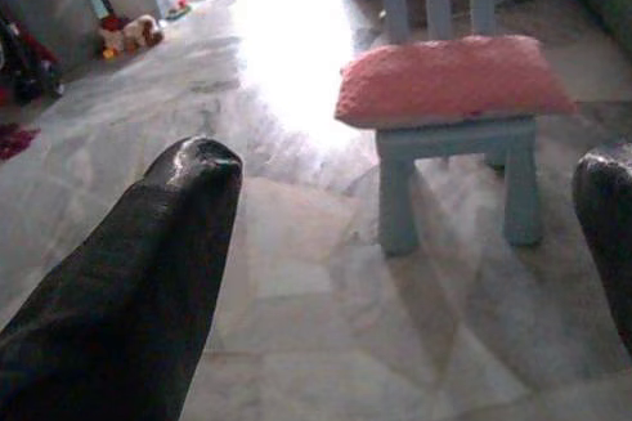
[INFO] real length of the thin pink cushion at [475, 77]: 38.3cm.
